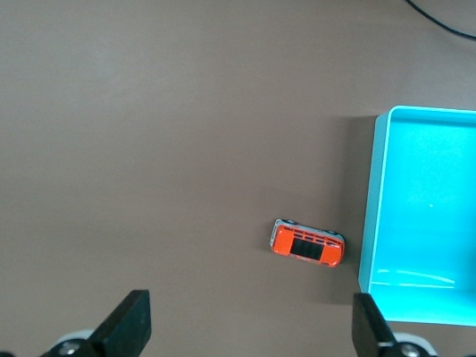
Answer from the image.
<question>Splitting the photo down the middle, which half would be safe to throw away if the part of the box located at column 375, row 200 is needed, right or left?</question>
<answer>left</answer>
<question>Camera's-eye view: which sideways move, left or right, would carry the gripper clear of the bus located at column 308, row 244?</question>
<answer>left</answer>
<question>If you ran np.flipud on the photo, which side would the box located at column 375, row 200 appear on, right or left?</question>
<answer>right</answer>
